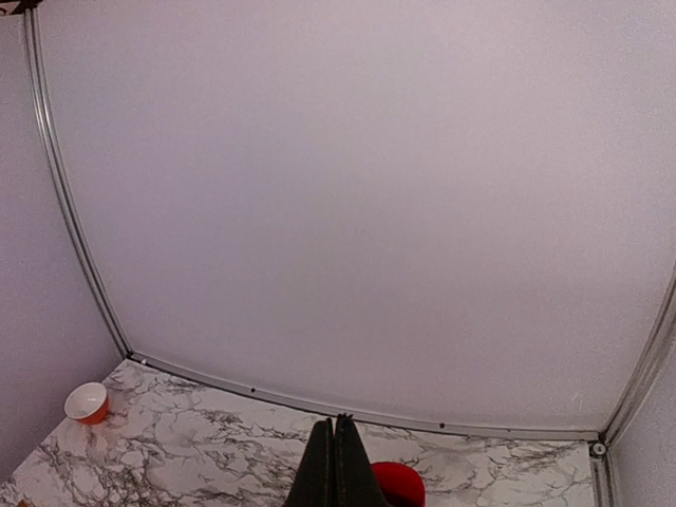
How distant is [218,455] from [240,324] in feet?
0.86

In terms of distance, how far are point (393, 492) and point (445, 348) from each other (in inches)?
9.45

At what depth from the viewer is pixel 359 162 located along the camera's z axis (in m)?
0.47

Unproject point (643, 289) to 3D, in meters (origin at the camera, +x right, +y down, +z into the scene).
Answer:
(0.457, 0.058, 0.390)

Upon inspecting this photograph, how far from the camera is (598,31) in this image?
290 mm

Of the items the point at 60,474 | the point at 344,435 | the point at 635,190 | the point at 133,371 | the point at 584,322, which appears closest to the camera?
the point at 344,435

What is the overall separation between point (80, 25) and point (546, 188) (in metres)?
0.87

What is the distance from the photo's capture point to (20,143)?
1.975ft

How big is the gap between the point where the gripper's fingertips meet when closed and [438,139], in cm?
40.3

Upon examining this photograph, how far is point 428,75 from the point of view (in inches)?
15.48

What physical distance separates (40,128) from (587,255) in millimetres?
1102

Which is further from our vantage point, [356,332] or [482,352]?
[356,332]

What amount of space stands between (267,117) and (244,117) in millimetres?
40

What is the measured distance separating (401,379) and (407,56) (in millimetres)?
513

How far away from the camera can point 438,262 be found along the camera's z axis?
1.623ft

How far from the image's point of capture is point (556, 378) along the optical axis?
1.645ft

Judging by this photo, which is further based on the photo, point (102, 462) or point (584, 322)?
point (102, 462)

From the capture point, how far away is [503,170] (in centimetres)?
41.0

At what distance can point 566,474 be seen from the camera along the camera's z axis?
0.44 metres

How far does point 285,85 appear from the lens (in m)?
0.46

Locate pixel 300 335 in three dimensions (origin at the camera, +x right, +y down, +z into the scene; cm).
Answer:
(-5.2, 15.3, 64.4)

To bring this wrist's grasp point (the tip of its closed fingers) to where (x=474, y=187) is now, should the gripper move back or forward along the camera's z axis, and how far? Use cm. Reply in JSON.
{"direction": "forward", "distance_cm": 33.9}

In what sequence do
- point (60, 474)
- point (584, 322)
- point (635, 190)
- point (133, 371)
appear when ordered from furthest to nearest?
point (133, 371) > point (60, 474) > point (584, 322) > point (635, 190)

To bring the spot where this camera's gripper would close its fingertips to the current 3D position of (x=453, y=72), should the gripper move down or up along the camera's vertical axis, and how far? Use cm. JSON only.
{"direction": "up", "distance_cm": 26.3}

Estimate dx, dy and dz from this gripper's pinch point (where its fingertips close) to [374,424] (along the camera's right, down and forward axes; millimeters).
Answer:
(85, 280, 546)

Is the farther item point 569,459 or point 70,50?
point 70,50

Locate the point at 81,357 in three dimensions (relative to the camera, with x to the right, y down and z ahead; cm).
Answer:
(-65.4, 28.3, 78.3)
